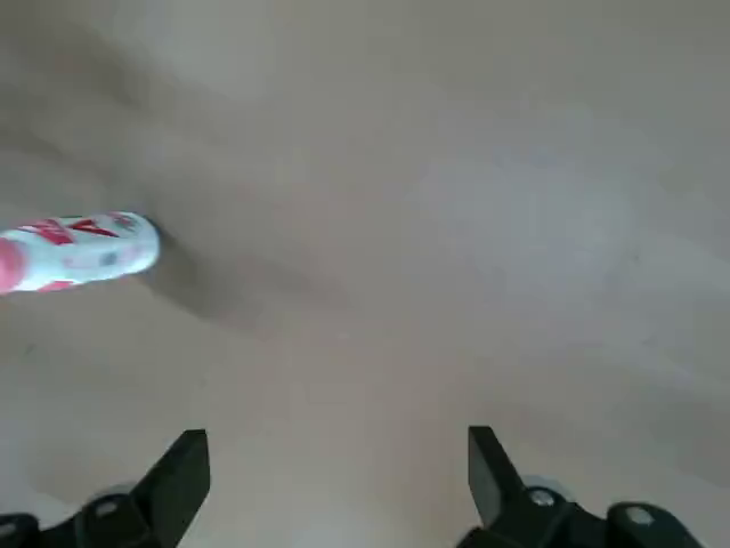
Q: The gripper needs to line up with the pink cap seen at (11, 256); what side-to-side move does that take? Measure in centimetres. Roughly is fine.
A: 24 cm left
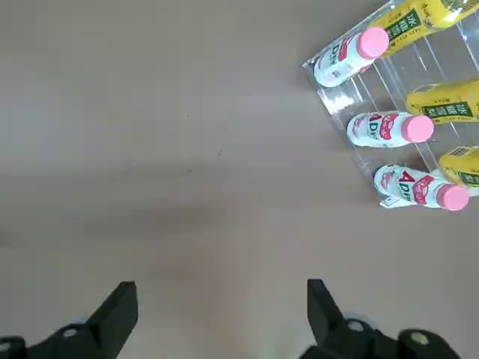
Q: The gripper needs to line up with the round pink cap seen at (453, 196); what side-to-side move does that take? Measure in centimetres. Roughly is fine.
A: 32 cm right
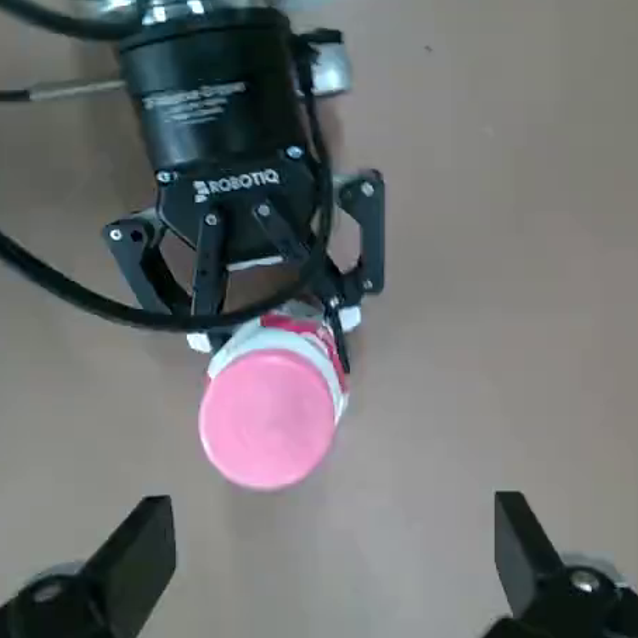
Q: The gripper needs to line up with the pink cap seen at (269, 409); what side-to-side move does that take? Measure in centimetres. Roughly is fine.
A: 2 cm left
